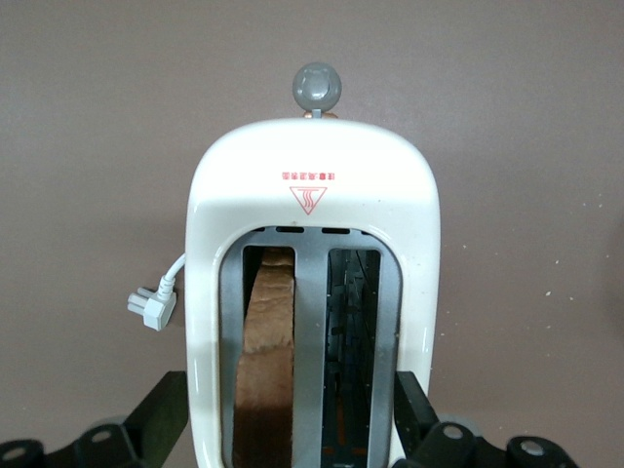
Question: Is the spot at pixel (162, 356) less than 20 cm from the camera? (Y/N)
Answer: N.

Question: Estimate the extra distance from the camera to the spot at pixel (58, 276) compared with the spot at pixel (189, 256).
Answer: About 17.0 cm.

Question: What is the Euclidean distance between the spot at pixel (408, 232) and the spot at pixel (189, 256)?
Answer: About 10.4 cm.

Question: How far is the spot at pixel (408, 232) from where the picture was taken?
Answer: About 17.5 cm.

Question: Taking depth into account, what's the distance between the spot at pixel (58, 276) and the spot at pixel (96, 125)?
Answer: About 14.6 cm.

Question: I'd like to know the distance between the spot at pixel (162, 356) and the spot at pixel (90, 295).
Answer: About 8.9 cm.

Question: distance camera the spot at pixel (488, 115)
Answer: About 32.0 cm.

